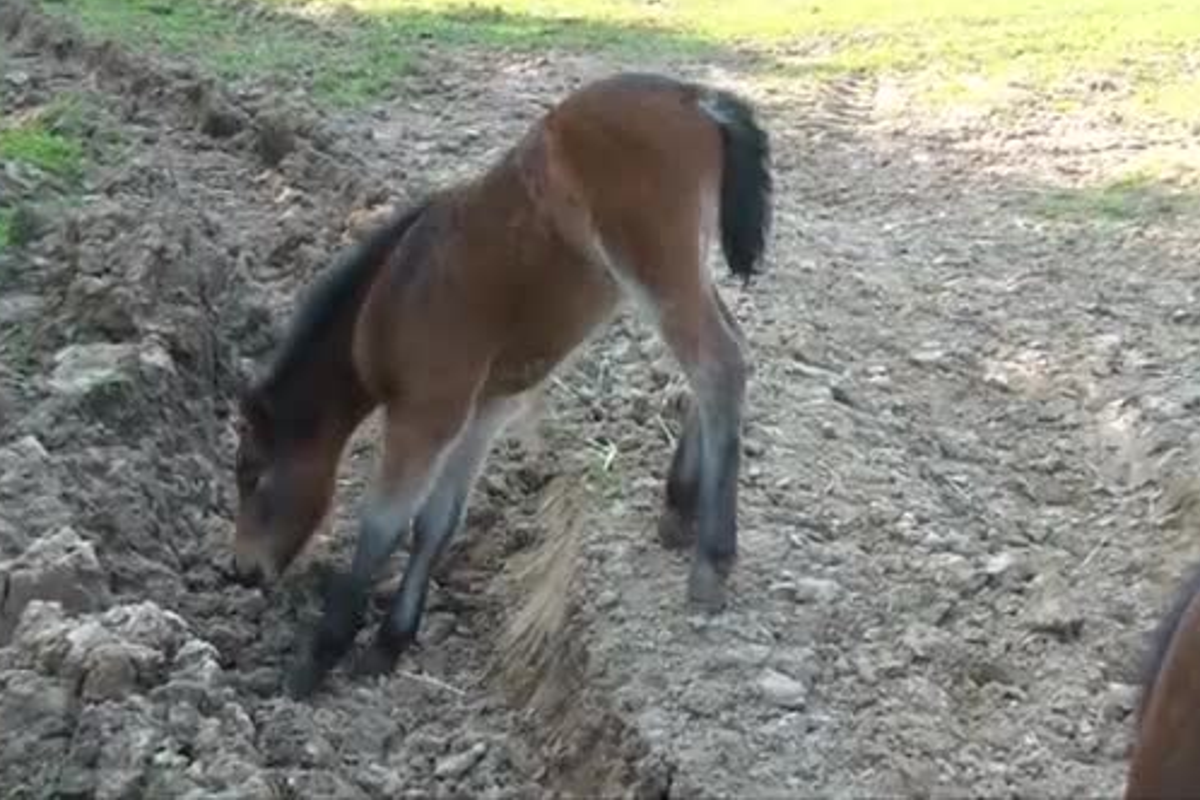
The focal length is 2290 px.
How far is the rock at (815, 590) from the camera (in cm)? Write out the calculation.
Endpoints: (796, 587), (842, 589)
Real size ≈ 11.4 cm
Size in pixels = sqrt((842 - 796)^2 + (589 - 587)^2) = 46 px
Distance from the camera = focal length * real size / size in pixels = 2290 * 11.4 / 46 = 567.5 cm
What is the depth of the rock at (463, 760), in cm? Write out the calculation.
Endpoints: (433, 774), (487, 750)
Real size ≈ 13.8 cm
Size in pixels = sqrt((487 - 433)^2 + (774 - 750)^2) = 59 px
Distance from the camera = focal length * real size / size in pixels = 2290 * 13.8 / 59 = 535.6 cm
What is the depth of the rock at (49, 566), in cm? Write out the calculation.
Endpoints: (1, 595), (110, 595)
Real size ≈ 27.5 cm
Size in pixels = 110 - 1 = 109 px
Distance from the camera = focal length * real size / size in pixels = 2290 * 27.5 / 109 = 577.8 cm
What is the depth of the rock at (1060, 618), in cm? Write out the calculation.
Endpoints: (1029, 620), (1085, 620)
Real size ≈ 13.5 cm
Size in pixels = 1085 - 1029 = 56 px
Distance from the camera = focal length * real size / size in pixels = 2290 * 13.5 / 56 = 552.1 cm
